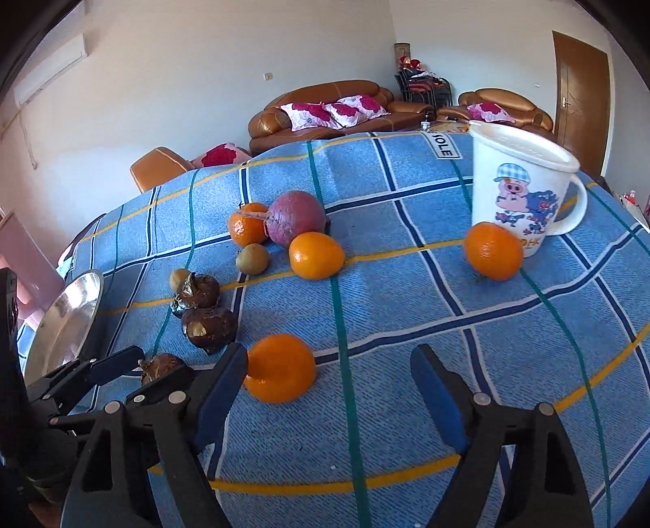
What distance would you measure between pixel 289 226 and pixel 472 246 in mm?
139

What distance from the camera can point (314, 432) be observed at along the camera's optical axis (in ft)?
0.370

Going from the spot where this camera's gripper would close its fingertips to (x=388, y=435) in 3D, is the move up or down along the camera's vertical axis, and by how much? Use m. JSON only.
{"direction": "down", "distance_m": 0.041}

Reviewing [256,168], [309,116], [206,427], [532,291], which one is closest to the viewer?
[206,427]

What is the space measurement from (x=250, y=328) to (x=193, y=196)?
0.200 meters

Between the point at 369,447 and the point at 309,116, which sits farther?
the point at 309,116

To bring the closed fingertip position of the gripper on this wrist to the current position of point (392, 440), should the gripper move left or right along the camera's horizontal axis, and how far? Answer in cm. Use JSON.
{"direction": "right", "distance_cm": 3.1}

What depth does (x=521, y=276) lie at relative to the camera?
0.156 metres

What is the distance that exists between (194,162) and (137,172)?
729mm

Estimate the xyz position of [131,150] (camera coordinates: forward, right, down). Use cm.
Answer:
(148.3, -175.6, -115.3)

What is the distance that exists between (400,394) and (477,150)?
0.182m

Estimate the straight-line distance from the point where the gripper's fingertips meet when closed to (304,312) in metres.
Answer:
0.047

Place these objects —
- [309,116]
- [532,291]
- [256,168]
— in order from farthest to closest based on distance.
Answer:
[309,116] > [256,168] > [532,291]

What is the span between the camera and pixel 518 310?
13.6 cm

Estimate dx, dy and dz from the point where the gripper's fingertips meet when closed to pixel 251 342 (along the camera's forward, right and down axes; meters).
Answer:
(0.031, -0.053, 0.006)

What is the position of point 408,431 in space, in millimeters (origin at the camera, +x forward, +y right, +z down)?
(103, 40, 76)

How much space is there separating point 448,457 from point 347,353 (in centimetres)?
8.4

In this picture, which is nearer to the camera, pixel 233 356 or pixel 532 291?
pixel 233 356

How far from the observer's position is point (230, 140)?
210.1 centimetres

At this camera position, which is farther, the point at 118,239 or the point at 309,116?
the point at 309,116

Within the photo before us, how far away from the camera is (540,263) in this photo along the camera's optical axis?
15.9cm

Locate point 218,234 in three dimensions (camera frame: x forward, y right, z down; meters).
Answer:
(0.261, -0.123, -0.052)

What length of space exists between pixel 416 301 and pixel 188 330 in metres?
0.152

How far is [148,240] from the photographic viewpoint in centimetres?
27.1

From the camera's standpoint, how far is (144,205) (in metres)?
0.277

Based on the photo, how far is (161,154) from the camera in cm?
101.0

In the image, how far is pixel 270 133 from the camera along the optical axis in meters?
2.005
